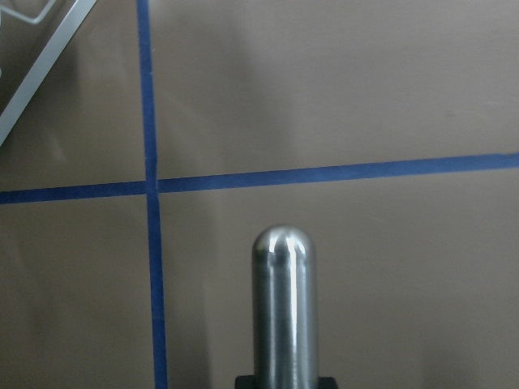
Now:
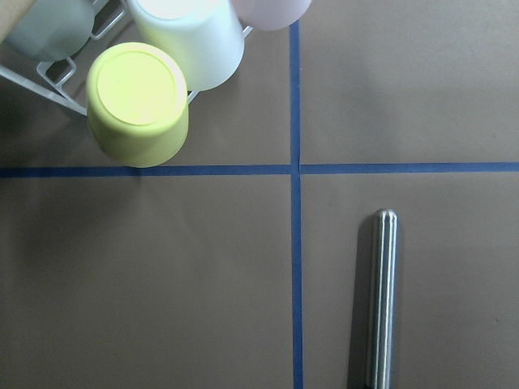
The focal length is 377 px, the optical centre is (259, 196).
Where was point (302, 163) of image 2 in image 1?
[160, 178]
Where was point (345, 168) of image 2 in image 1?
[220, 181]
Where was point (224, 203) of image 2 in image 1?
[64, 238]
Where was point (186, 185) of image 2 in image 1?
[19, 215]
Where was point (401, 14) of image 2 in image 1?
out of view
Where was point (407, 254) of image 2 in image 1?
[316, 306]
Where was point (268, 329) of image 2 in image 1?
out of view
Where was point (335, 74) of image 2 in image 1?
[199, 50]
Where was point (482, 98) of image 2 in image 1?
[423, 58]
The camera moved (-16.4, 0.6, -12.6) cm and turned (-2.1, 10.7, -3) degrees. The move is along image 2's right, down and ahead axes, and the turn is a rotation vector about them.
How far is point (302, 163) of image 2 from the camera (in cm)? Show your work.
Match in image 1: (160, 178)
Lens distortion: small
Corrected for the turn = (160, 178) rotated by (2.1, -10.7, 3) degrees = (81, 155)
Shift in x = 81 - 302 = -221 px
Pixels from centre = 81 - 259 = -178 px
Depth = (focal length × move right - pixels from centre × move ahead) / shift = (377 × (-16.4) - (-178) × (-12.6)) / (-221) = (-6182.8 - 2242.8) / (-221) = -8425.6 / (-221) = 38.1 cm
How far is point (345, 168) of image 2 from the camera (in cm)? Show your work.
Match in image 1: (220, 181)
Lens distortion: small
Corrected for the turn = (220, 181) rotated by (2.1, -10.7, 3) degrees = (148, 162)
Shift in x = 148 - 345 = -197 px
Pixels from centre = 148 - 259 = -111 px
Depth = (focal length × move right - pixels from centre × move ahead) / shift = (377 × (-16.4) - (-111) × (-12.6)) / (-197) = (-6182.8 - 1398.6) / (-197) = -7581.4 / (-197) = 38.5 cm
